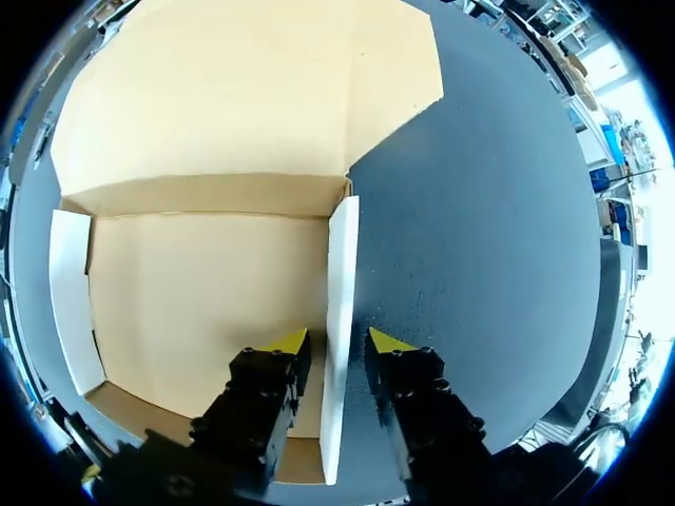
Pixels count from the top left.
Is the spot at (301, 370) nearer the camera than the spot at (396, 212) is?

yes

Need depth of the spot at (379, 136) from the camera. Roughly is fine.

roughly 12cm

From the camera's point of view, is the spot at (422, 248) more than 20cm away?

no

Distance, the spot at (379, 136) to the spot at (226, 241)? Roughly is fine.

roughly 10cm

Is the separation between the spot at (226, 241) and the camera under 20cm?

yes

How much distance separates the camera from the spot at (325, 292)? Roughly is fine.

roughly 11cm

What's the camera's distance to the spot at (166, 354)? Roughly is fine.

roughly 9cm

So how far is the spot at (166, 354) from the spot at (396, 212)? Roughly is fine.

roughly 16cm

